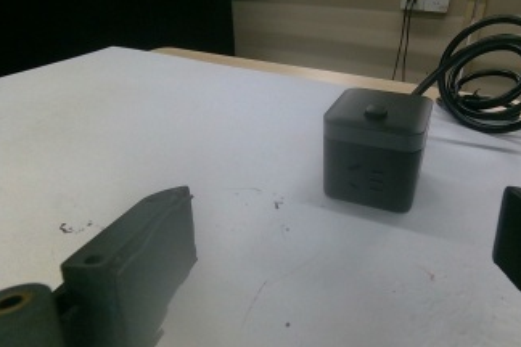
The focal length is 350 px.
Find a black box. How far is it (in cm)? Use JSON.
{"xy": [377, 119], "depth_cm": 20.0}
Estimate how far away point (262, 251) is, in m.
0.196
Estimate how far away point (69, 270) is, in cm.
5.9
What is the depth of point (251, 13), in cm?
157.7
